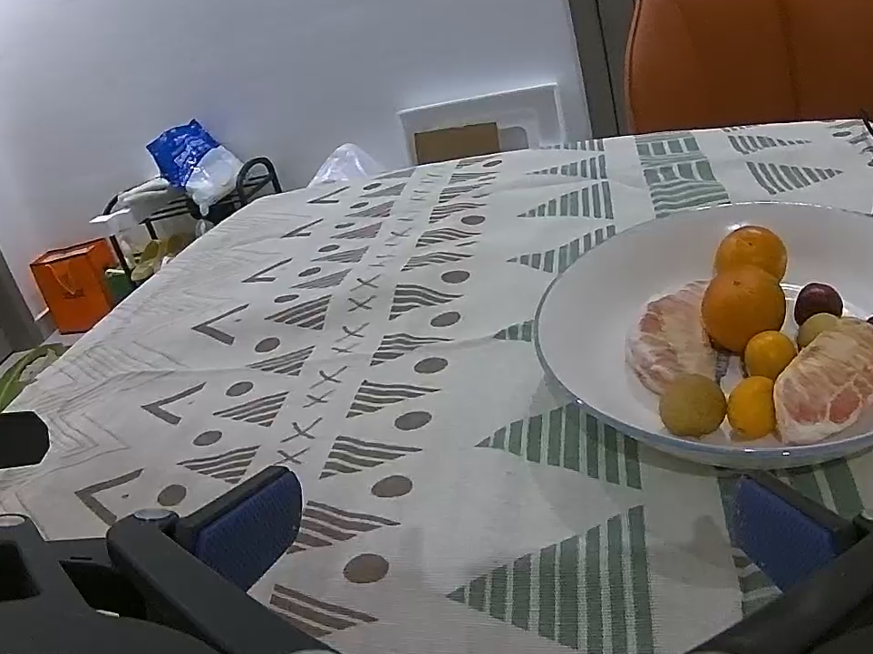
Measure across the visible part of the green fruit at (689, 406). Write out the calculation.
True size: about 2.7 cm
Edges: (659, 406), (725, 406)
Apparent size = 725 - 659 = 66 px
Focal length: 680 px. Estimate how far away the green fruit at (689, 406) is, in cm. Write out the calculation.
Distance = focal length * true size / apparent size = 680 * 2.7 / 66 = 27.8 cm
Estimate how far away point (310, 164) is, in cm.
203.5
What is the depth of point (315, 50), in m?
1.85
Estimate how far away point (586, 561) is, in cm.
23.6
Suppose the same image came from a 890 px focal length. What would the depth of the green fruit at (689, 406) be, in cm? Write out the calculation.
Distance = focal length * true size / apparent size = 890 * 2.7 / 66 = 36.4 cm
